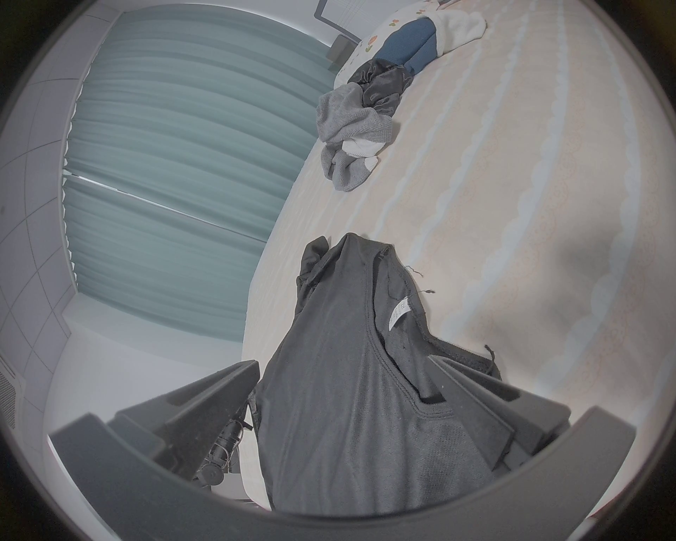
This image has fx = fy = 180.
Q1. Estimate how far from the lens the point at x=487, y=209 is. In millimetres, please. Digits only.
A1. 119

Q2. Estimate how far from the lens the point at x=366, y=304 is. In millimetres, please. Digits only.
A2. 206

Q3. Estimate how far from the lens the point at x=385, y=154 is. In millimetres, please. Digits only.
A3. 270

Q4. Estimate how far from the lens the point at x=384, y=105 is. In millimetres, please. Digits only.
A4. 285

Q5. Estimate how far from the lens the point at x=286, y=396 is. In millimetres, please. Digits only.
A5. 301

